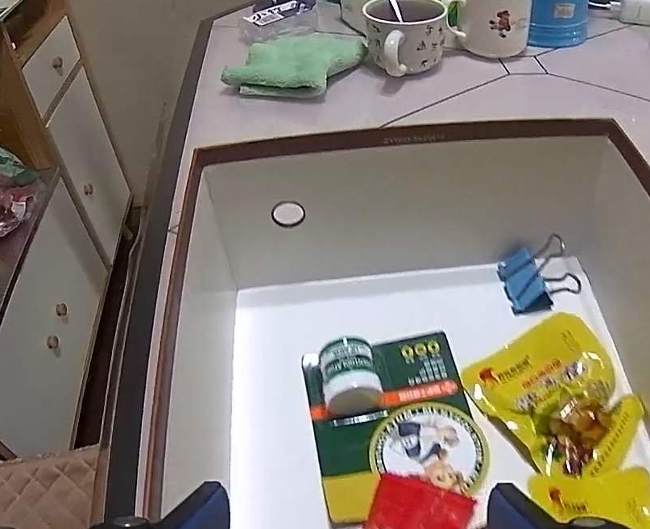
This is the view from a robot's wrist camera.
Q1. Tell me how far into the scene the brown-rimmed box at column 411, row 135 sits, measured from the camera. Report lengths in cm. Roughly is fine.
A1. 32 centimetres

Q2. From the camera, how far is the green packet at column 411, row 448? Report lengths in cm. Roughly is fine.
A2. 31 centimetres

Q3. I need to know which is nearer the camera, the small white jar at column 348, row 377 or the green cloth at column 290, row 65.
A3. the small white jar

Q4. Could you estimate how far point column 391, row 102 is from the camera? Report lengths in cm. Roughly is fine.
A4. 57 centimetres

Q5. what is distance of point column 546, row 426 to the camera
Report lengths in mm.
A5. 296 millimetres

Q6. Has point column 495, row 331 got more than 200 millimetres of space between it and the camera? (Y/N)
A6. Y

